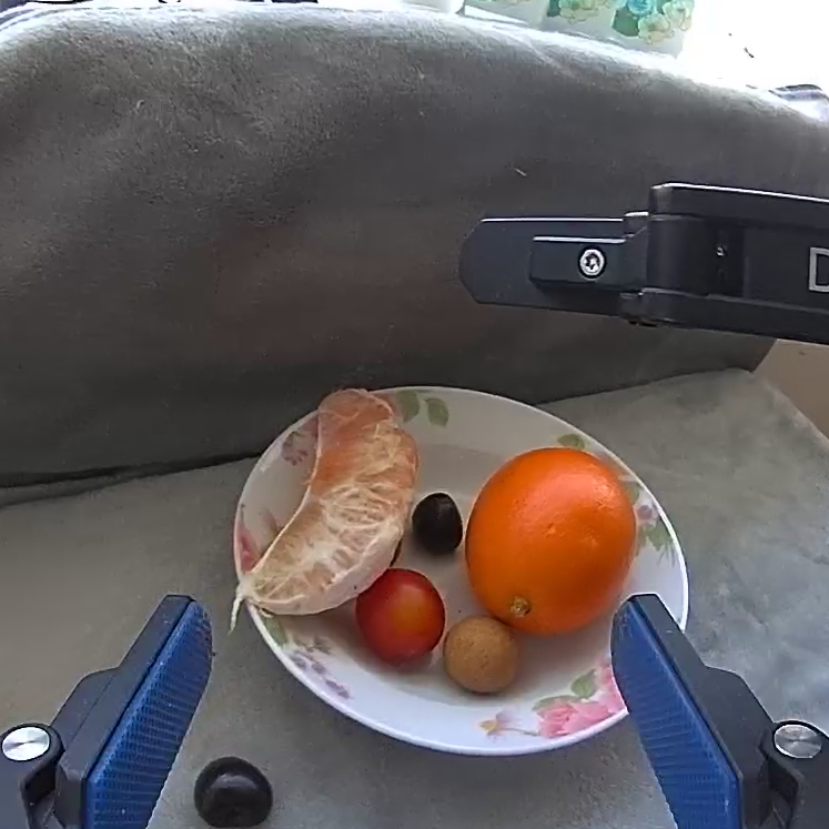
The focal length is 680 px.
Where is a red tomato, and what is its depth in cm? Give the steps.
Location: (401, 616)
Edge pixels: (368, 652), (437, 588)
Apparent size = sqrt((437 - 368)**2 + (652 - 588)**2) = 94 px
Real size ~ 3.3 cm
Depth = focal length * real size / apparent size = 680 * 3.3 / 94 = 23.9 cm
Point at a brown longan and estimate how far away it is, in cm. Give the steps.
Location: (482, 655)
Edge pixels: (443, 655), (519, 655)
Apparent size = 519 - 443 = 76 px
Real size ~ 2.6 cm
Depth = focal length * real size / apparent size = 680 * 2.6 / 76 = 23.3 cm
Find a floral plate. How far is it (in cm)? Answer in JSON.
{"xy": [537, 716], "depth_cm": 21.0}
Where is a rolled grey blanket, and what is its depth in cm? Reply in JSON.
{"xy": [160, 244], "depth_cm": 21.2}
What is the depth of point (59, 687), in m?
0.206
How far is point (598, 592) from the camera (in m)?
0.228
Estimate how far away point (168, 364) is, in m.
0.252
